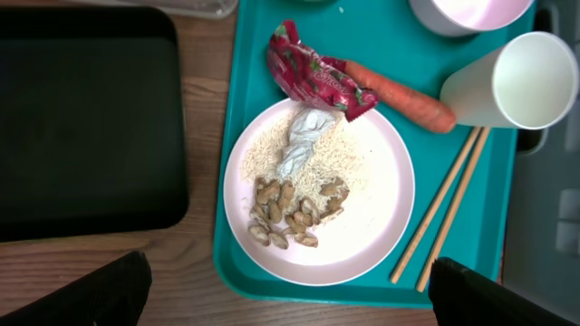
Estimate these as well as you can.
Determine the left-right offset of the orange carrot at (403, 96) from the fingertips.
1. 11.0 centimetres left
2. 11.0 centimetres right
2
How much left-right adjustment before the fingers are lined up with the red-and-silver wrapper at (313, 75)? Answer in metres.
0.018 metres right.
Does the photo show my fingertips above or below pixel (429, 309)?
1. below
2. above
2
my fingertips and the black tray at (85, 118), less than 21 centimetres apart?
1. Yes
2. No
2
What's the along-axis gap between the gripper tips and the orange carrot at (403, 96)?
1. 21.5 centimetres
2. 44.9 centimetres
1
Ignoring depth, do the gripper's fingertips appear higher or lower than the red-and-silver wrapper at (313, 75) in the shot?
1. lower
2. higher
1
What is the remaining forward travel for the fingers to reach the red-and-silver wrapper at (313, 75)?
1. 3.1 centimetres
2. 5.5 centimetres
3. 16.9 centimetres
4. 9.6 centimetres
3
